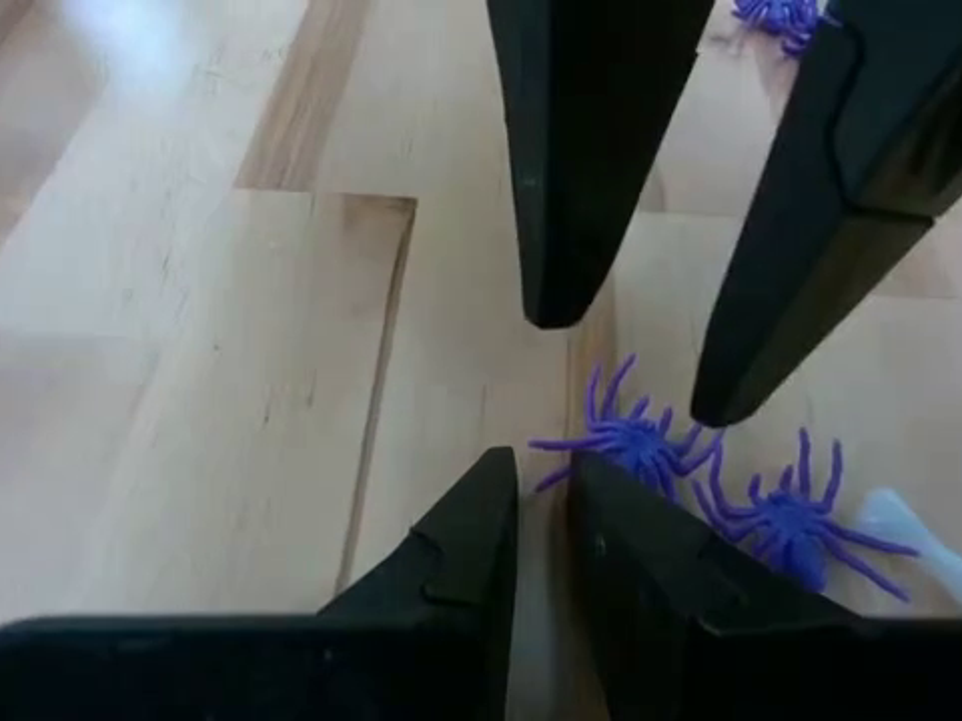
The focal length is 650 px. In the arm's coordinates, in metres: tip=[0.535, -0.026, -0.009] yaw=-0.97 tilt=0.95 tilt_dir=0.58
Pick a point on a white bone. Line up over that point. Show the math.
White bone: pixel (940, 561)
Going straight down, the gripper lands at: (543, 484)
Error right in the picture ≈ 0.062 m
Error up in the picture ≈ -0.015 m
Picture right, in the arm's axes = (cos(yaw), sin(yaw)) = (cos(-0.97), sin(-0.97)) = (0.565, -0.825)
Picture up, in the arm's axes = (-sin(yaw), cos(yaw)) = (0.825, 0.565)
Move = error right * picture right + error up * picture up = 0.062 * (0.565, -0.825) + (-0.015) * (0.825, 0.565) = (0.023, -0.060) m
Goal = tip + move = (0.535, -0.026) + (0.023, -0.060) = (0.558, -0.086) m
Length of the move = sqrt(0.023^2 + (-0.060)^2) = 0.064 m
Lined up before moving (within 0.02 m)? 0.064 >= 0.02, so no
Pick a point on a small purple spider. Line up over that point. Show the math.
Small purple spider: pixel (642, 441)
Going straight down, the gripper lands at: (543, 484)
Error right in the picture ≈ 0.018 m
Error up in the picture ≈ 0.006 m
Picture right, in the arm's axes = (cos(yaw), sin(yaw)) = (cos(-0.97), sin(-0.97)) = (0.565, -0.825)
Picture up, in the arm's axes = (-sin(yaw), cos(yaw)) = (0.825, 0.565)
Move = error right * picture right + error up * picture up = 0.018 * (0.565, -0.825) + 0.006 * (0.825, 0.565) = (0.015, -0.011) m
Goal = tip + move = (0.535, -0.026) + (0.015, -0.011) = (0.550, -0.037) m
Length of the move = sqrt(0.015^2 + (-0.011)^2) = 0.019 m
Lined up before moving (within 0.02 m)? 0.019 < 0.02, so yes
